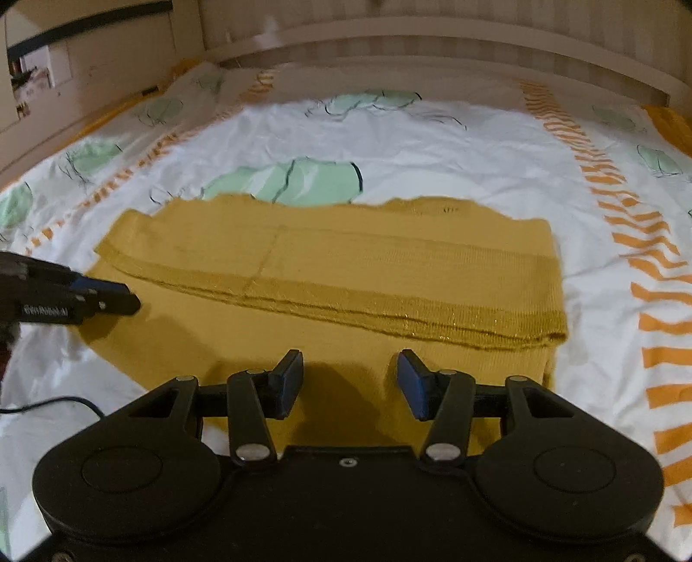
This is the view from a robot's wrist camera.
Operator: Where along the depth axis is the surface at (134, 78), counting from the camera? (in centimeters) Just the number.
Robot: 82.3
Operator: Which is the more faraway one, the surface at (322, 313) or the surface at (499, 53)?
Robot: surface at (499, 53)
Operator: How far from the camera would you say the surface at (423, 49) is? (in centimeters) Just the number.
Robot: 83.9
